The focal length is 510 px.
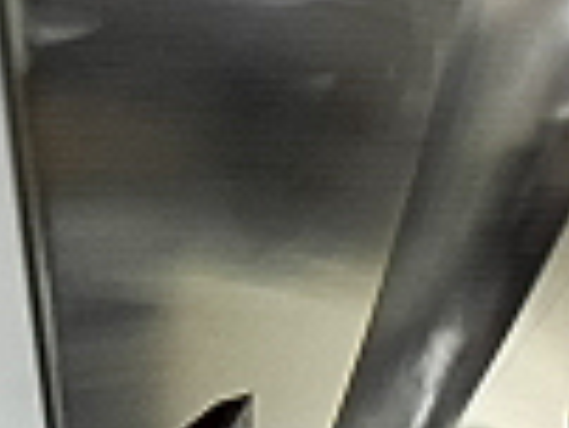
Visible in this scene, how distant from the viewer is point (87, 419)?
0.172 meters

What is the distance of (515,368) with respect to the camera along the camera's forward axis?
971 millimetres

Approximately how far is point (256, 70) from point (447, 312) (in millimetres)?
150

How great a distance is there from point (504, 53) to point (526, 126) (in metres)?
0.038

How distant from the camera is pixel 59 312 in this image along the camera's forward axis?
0.138 m

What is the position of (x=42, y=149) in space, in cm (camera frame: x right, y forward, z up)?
(-5.0, 11.0, 1.4)

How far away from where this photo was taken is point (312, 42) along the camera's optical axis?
0.358ft

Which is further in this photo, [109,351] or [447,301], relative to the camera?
[447,301]

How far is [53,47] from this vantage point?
0.314ft

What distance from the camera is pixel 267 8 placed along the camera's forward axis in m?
0.102

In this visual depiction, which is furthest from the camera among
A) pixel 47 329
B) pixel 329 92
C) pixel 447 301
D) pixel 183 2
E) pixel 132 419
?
pixel 447 301

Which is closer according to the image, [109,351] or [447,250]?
[109,351]

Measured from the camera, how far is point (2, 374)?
14.8cm

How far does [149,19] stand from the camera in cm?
9.7

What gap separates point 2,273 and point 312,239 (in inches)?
3.06

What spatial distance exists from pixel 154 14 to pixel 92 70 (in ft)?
0.055

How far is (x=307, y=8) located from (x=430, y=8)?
0.029m

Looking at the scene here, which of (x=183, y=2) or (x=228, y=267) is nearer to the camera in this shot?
(x=183, y=2)

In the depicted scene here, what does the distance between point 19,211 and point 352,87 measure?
0.079 m

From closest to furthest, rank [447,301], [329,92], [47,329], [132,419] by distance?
[329,92] → [47,329] → [132,419] → [447,301]

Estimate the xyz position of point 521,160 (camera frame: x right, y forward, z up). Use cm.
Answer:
(8.7, 18.0, 2.0)

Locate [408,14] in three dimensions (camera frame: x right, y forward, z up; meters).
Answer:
(0.028, 0.110, 0.045)

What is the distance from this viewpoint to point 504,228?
0.648 feet
